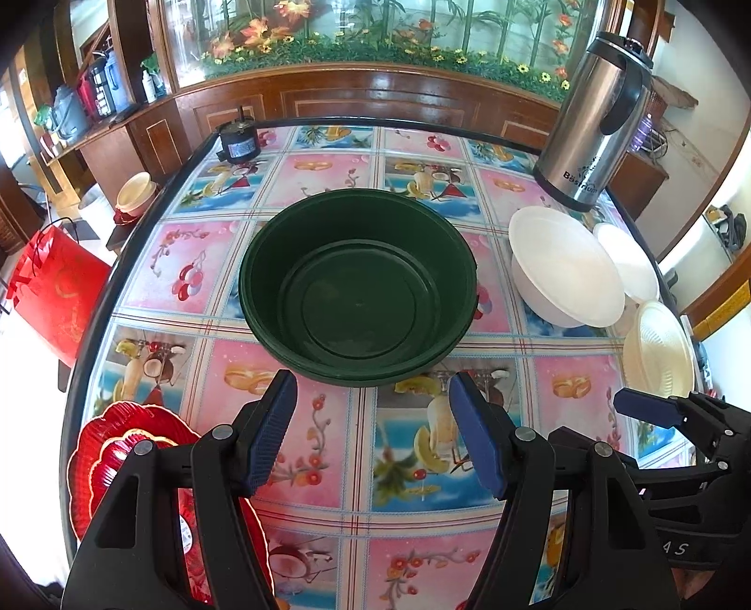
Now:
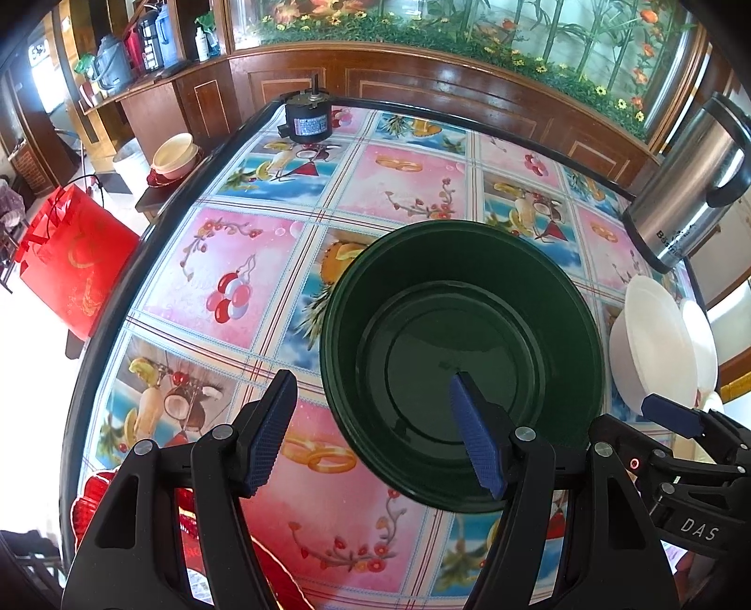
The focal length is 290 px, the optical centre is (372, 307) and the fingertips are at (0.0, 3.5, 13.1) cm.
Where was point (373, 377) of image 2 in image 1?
[293, 318]
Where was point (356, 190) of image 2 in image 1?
[278, 191]
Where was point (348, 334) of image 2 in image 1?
[262, 287]
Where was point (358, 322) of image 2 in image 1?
[273, 279]
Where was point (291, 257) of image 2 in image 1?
[231, 246]
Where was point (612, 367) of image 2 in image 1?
[517, 287]
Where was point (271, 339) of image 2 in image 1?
[218, 304]
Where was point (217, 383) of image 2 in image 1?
[181, 342]
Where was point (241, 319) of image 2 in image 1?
[197, 295]
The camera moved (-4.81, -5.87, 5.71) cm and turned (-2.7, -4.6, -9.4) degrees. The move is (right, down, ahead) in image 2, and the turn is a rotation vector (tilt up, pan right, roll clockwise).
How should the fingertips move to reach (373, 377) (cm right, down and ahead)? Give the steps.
In image 1: (293, 318)
Lens distortion: small
Corrected for the turn = (293, 318) rotated by (2.7, 4.6, 9.4) degrees = (318, 293)
Disparity in y = 293 − 377 = -84 px
Pixels from centre = 293 − 307 = -14 px
Depth = (focal length × move down − pixels from centre × move ahead) ÷ disparity = (290 × (-5.87) − (-14) × 5.71) ÷ (-84) = (-1702.3 − (-79.94)) ÷ (-84) = -1622.36 ÷ (-84) = 19.3 cm
Right of the camera = (x − centre x) × depth ÷ focal length = (373 − 372) × 19.3 ÷ 290 = 0.1 cm
Down from the camera = (y − centre y) × depth ÷ focal length = (377 − 307) × 19.3 ÷ 290 = 4.7 cm
From the fingertips = (right, down, depth) − fingertips = (0.1, 4.7, 19.3) − (0.0, 3.5, 13.1) = (0.1, 1.2, 6.2) cm
Between the fingers? no
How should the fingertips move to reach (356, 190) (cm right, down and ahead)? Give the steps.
In image 1: (278, 191)
Lens distortion: too large to triangulate
Depth by eye ≈ 26.8 cm
Right of the camera ≈ -1.6 cm
Down from the camera ≈ -11.4 cm
From the fingertips = (right, down, depth) − fingertips = (-1.6, -11.4, 26.8) − (0.0, 3.5, 13.1) = (-1.6, -14.9, 13.7) cm
Between the fingers? no
